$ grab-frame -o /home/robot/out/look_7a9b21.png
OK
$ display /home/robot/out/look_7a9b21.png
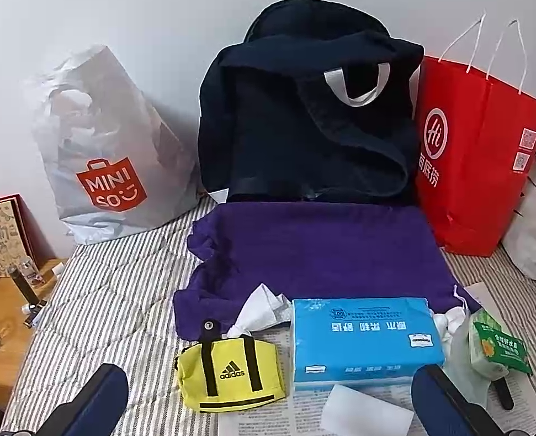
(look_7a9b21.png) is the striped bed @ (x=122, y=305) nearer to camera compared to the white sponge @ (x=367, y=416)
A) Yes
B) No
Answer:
B
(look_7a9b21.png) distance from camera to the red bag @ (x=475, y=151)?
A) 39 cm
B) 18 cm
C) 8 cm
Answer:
A
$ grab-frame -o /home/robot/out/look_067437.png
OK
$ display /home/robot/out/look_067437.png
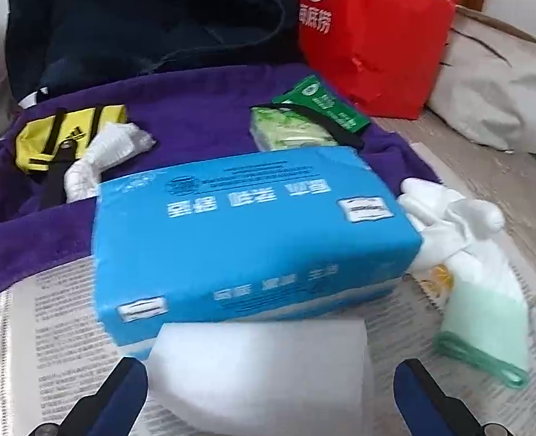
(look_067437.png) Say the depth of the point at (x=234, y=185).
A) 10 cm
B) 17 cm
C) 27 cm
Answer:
B
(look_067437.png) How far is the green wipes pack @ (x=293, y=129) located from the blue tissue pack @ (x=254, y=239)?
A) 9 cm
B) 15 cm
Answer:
B
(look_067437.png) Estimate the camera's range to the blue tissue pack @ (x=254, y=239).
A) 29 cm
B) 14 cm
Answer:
B
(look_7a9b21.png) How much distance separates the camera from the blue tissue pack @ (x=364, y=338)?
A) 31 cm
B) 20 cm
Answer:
A
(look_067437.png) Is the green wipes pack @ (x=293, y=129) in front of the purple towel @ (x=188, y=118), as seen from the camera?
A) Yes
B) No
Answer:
A
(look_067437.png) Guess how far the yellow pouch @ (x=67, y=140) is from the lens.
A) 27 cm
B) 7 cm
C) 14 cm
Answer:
A
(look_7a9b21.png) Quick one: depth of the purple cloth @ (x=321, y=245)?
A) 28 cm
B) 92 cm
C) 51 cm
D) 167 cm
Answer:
C
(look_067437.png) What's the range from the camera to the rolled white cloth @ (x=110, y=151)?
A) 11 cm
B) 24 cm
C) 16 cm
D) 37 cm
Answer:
B
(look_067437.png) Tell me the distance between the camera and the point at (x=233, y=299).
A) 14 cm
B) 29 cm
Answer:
A
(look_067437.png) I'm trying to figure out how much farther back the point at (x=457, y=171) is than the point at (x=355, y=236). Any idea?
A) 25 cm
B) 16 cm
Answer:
B
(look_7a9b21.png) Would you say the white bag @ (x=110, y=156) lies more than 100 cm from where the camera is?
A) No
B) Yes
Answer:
A
